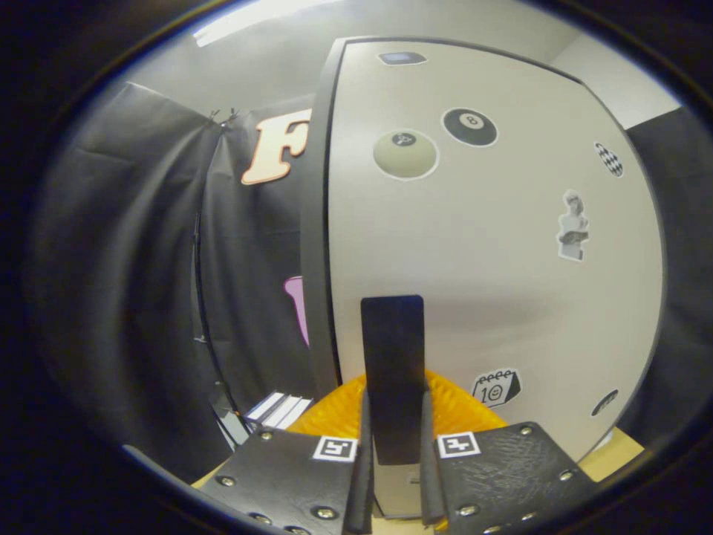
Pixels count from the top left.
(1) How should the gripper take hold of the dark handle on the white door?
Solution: Grip both sides, then pull gently
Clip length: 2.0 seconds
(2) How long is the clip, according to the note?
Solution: 2.0 seconds
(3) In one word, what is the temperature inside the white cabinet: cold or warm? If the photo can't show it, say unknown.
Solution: Unknown
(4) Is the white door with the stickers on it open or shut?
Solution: It looks shut
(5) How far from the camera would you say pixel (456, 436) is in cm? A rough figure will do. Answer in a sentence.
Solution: Pixel (456, 436) has a depth from the camera of 6 centimetres.
